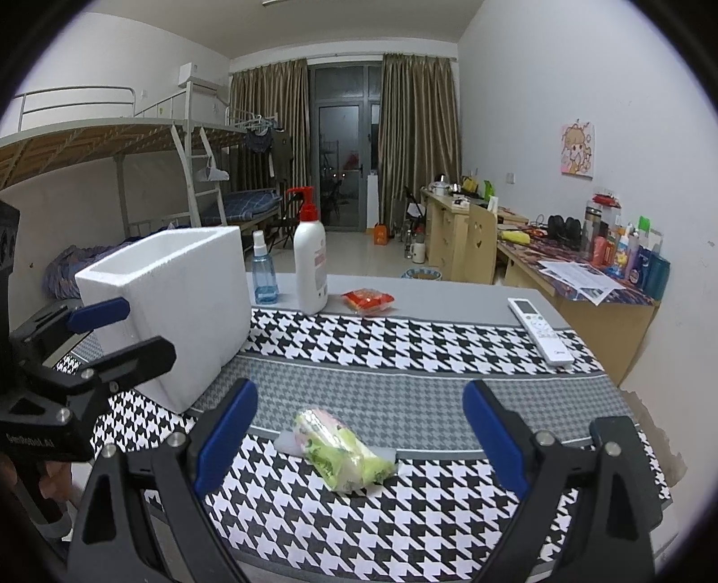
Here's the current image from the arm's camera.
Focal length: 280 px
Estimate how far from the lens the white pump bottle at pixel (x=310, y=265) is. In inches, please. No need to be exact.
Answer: approximately 15 inches
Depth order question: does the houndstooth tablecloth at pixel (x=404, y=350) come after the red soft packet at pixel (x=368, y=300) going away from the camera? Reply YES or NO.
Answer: NO
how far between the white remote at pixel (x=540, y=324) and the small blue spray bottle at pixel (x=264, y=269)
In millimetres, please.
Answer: approximately 453 millimetres
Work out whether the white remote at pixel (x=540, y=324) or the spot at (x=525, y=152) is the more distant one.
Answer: the spot at (x=525, y=152)
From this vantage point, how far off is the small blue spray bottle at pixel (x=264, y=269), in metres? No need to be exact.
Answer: approximately 0.44 metres
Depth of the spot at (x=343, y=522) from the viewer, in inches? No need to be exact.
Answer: approximately 6 inches
